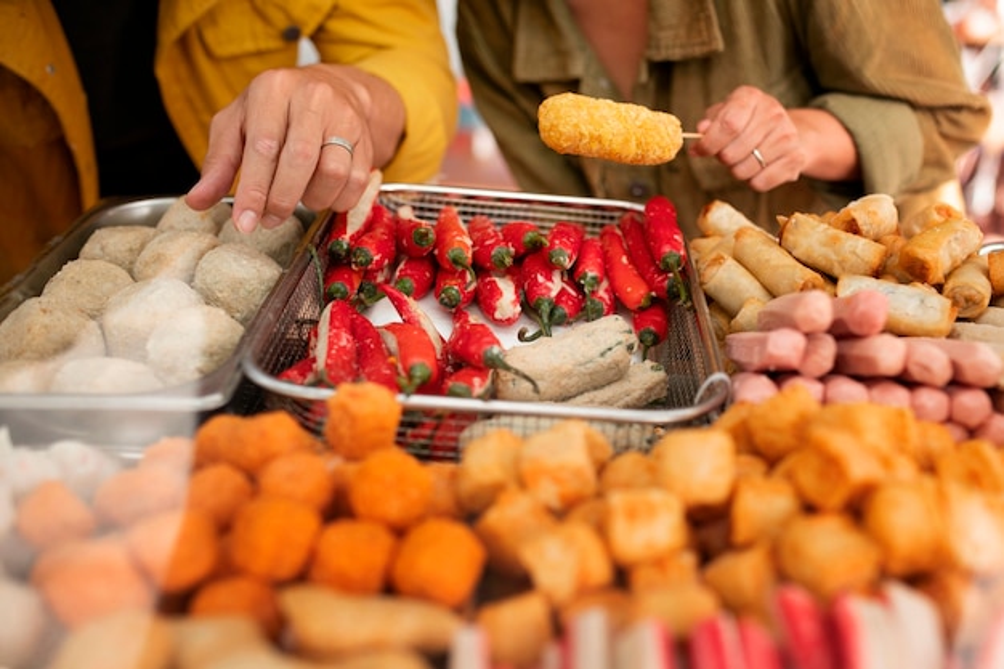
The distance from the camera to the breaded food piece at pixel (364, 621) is 538 millimeters.
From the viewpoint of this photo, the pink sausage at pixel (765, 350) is 760 millimeters away.
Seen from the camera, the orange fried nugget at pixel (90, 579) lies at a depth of 548 millimeters.
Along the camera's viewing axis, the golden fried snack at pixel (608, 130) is 954 millimeters out.
